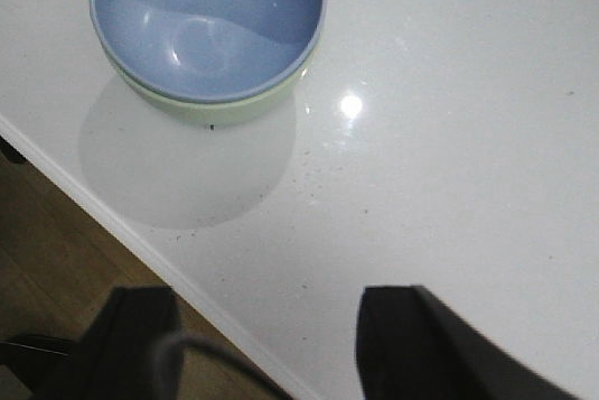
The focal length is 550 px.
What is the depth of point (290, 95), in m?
0.372
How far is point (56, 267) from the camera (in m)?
1.029
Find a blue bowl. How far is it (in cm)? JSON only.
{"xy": [206, 10], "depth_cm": 37.2}
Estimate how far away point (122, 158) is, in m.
0.351
